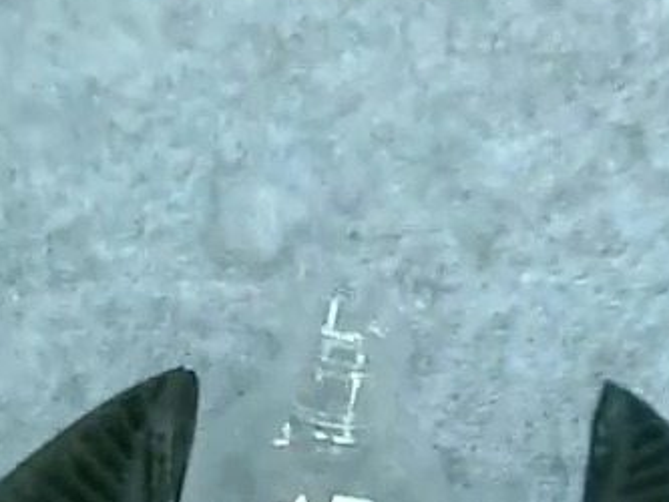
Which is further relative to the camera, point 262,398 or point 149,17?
point 262,398

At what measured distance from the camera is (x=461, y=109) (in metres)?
0.144

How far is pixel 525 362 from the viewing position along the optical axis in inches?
6.22

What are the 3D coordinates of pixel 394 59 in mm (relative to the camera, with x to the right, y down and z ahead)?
(9, -30, 141)

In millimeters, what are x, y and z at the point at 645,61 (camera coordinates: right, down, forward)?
(48, -30, 144)

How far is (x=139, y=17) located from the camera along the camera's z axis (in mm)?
135

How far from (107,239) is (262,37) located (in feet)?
0.135

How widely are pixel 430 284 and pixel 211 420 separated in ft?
0.145

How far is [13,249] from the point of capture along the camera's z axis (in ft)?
0.473

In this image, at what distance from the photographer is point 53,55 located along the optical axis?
13.6cm

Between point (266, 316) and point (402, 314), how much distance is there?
0.90 inches

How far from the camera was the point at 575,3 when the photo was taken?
0.140 metres

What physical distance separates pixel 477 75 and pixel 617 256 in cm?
3.9

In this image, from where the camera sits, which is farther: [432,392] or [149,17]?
[432,392]

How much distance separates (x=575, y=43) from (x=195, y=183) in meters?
0.063

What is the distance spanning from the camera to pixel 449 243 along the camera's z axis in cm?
15.0

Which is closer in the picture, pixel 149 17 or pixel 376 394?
pixel 149 17

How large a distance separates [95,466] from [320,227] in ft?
0.191

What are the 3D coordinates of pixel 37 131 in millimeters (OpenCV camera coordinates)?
(-47, -19, 139)

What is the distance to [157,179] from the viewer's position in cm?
14.3

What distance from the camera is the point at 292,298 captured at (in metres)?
0.151
